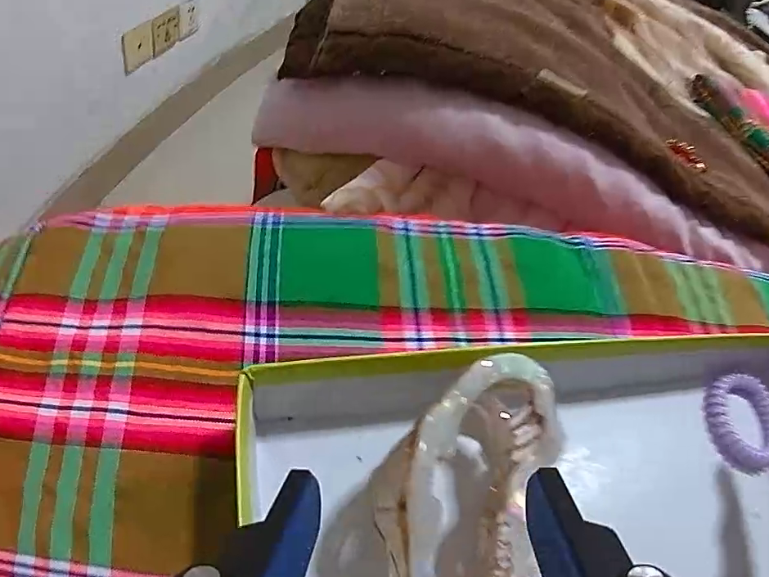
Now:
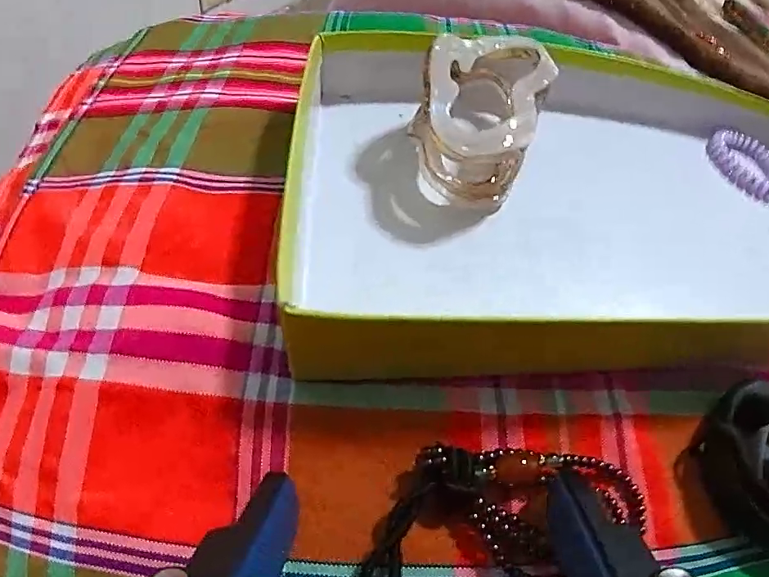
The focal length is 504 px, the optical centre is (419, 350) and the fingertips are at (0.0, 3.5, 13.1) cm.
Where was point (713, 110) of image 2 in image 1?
[713, 359]
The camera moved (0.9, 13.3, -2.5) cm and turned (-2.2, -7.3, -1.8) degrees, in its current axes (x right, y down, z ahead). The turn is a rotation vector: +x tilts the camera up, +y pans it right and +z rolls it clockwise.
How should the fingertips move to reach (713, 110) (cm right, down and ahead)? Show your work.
Same point in image 1: (713, 359)
Lens distortion: too large to triangulate
Depth by eye ≈ 21.9 cm
Right of the camera ≈ 16.1 cm
Down from the camera ≈ -13.2 cm
Offset = (right, down, depth) - fingertips = (16.1, -13.2, 21.9) - (0.0, 3.5, 13.1) = (16.1, -16.7, 8.8) cm
Between the fingers? no
